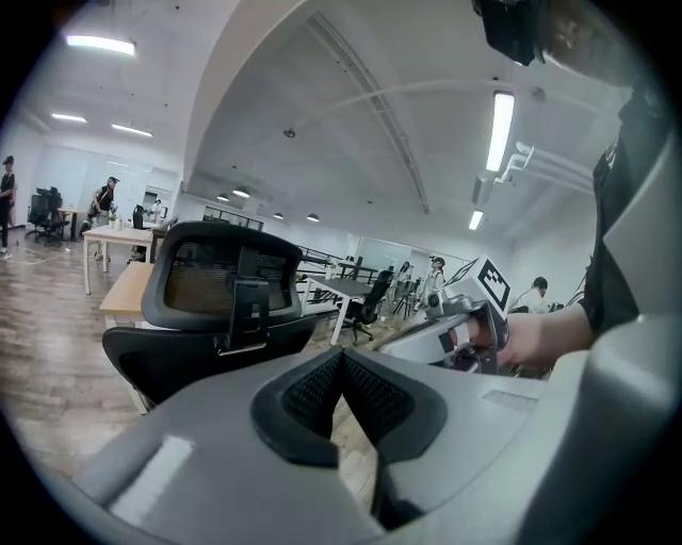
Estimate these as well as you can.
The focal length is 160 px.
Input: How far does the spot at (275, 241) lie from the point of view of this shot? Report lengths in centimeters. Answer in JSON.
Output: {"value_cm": 30.4}
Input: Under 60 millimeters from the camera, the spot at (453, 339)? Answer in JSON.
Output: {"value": false}
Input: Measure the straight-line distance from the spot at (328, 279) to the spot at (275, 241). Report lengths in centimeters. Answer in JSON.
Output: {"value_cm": 234.9}
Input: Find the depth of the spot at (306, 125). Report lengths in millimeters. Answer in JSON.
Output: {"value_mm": 2436}
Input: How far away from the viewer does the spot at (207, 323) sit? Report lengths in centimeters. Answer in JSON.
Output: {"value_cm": 21.6}
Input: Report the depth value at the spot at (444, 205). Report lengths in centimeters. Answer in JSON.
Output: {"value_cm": 417.3}
